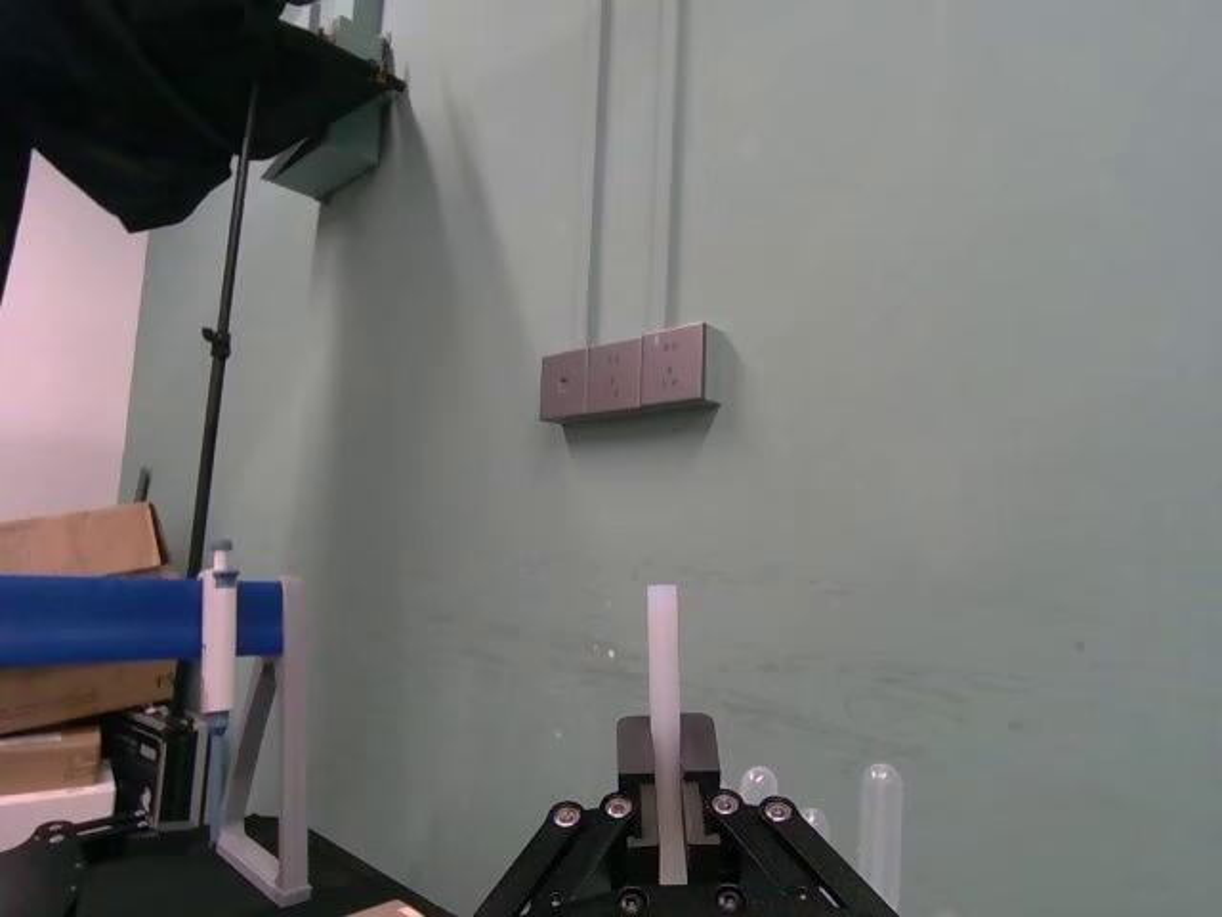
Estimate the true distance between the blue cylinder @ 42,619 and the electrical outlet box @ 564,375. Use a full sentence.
The distance separating the blue cylinder @ 42,619 and the electrical outlet box @ 564,375 is roughly 59.9cm.
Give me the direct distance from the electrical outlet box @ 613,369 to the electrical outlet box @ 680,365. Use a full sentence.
Measured point to point, the electrical outlet box @ 613,369 and the electrical outlet box @ 680,365 are 10.3cm apart.
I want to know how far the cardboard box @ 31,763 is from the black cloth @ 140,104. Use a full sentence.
The black cloth @ 140,104 lies at a distance from the cardboard box @ 31,763 of about 125.1cm.
